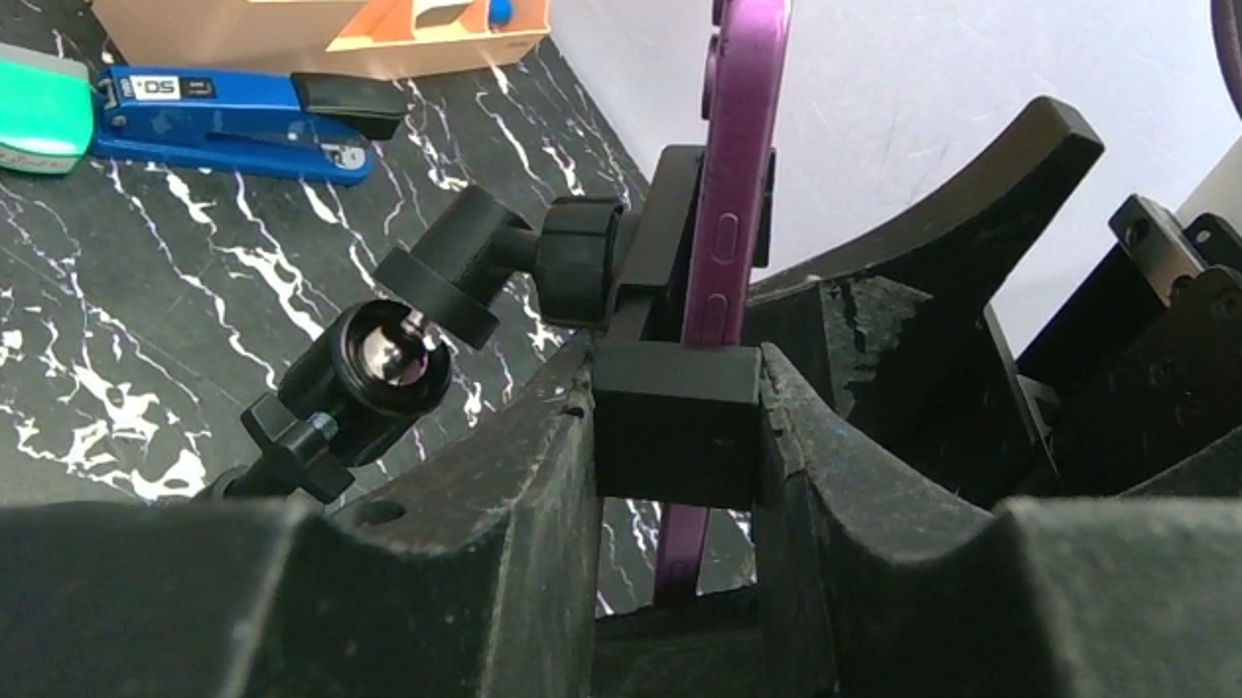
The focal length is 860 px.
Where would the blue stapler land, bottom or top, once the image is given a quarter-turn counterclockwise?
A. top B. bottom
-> B
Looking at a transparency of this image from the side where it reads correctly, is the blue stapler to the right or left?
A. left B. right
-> A
